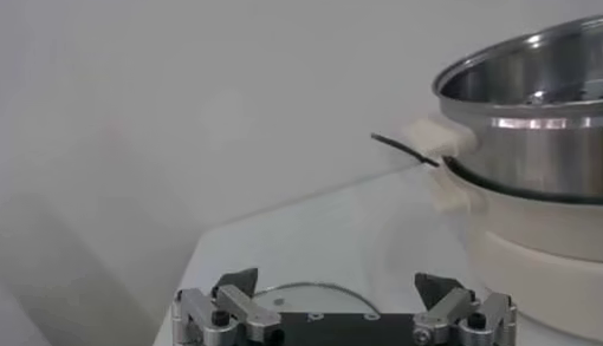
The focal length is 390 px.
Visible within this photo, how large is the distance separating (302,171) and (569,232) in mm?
507

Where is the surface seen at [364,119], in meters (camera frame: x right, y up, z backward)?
(0.115, 0.096, -0.707)

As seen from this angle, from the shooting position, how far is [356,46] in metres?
0.658

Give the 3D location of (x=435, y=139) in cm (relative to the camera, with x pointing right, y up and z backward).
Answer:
(11.2, 2.8, -32.2)

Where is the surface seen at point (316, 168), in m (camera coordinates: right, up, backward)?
(0.029, 0.009, -0.741)

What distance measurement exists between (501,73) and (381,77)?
0.846ft

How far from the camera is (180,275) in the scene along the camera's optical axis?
2.701 ft

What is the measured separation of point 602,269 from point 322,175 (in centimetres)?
50.9

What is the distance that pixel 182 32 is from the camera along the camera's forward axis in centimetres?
64.7

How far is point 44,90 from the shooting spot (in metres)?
0.674

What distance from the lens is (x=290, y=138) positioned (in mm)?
718

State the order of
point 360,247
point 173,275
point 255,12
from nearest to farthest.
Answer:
1. point 360,247
2. point 255,12
3. point 173,275

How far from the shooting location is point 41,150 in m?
0.712

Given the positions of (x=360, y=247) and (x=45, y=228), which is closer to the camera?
(x=360, y=247)

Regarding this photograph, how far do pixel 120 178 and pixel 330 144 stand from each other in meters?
0.398

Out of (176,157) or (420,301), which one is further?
(176,157)

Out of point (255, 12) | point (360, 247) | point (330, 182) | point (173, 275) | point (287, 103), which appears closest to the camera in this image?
point (360, 247)

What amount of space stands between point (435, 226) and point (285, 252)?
0.230 meters

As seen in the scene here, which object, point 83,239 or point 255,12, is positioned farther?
point 83,239

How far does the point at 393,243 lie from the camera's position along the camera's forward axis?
1.777ft

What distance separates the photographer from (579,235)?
274 mm

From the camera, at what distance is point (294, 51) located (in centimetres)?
66.0

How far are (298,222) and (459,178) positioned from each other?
381mm
